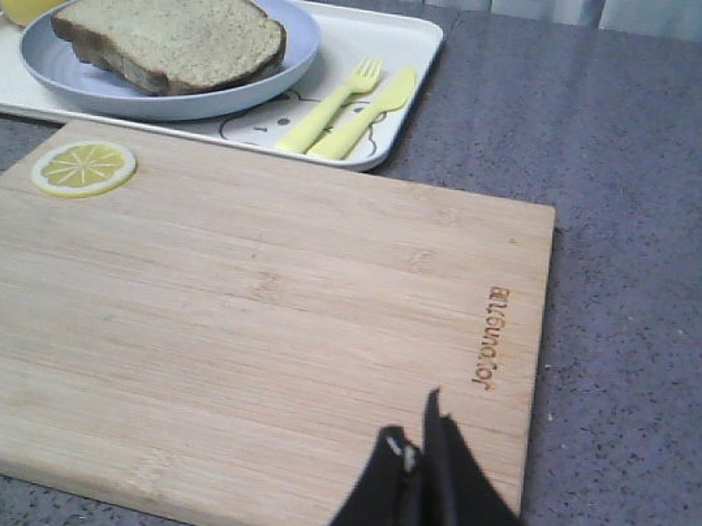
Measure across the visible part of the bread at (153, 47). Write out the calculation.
Physical size ≈ 15.4 cm
Edges: (73, 47), (284, 47)
Apparent size = 284 - 73 = 211 px
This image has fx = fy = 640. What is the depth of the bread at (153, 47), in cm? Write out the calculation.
Depth = focal length × physical size / apparent size = 640 × 15.4 / 211 = 46.7 cm
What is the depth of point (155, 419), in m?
0.274
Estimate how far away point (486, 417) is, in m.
0.283
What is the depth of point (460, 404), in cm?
28.7
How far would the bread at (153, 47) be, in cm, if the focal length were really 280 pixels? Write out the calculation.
Depth = focal length × physical size / apparent size = 280 × 15.4 / 211 = 20.4 cm
